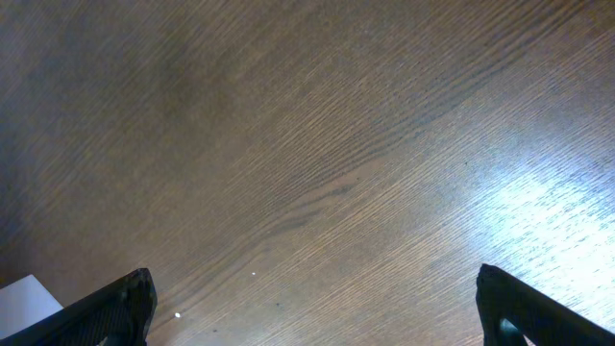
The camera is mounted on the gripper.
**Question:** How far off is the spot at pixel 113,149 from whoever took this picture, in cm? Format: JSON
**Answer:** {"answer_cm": 29.6}

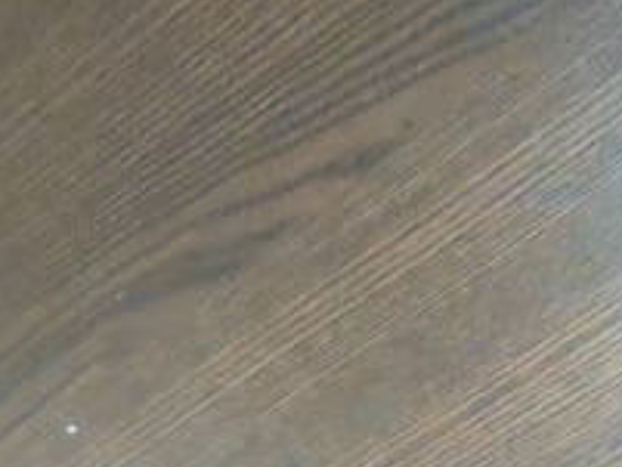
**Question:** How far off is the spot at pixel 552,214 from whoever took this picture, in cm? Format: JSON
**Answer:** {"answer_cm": 27.7}

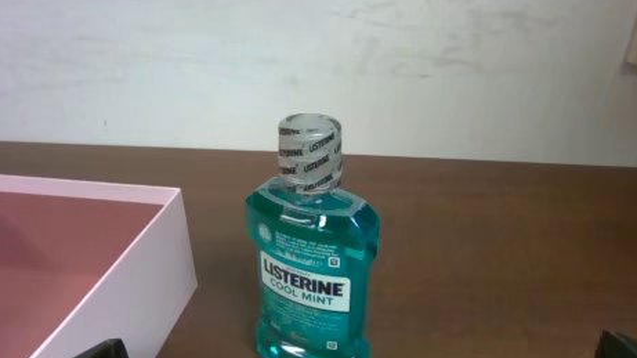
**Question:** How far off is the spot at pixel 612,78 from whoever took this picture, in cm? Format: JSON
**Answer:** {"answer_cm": 54.9}

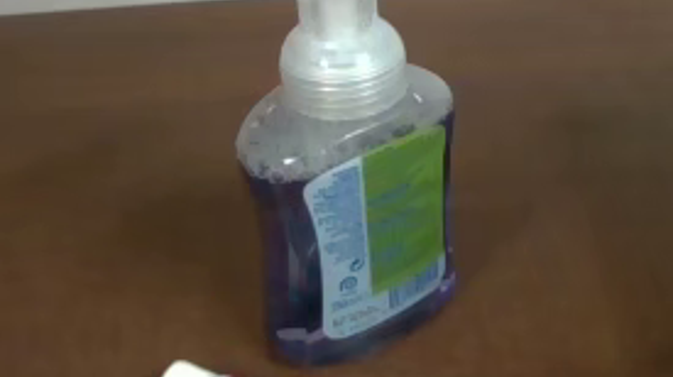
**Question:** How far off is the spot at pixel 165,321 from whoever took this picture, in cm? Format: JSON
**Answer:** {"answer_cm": 34.2}

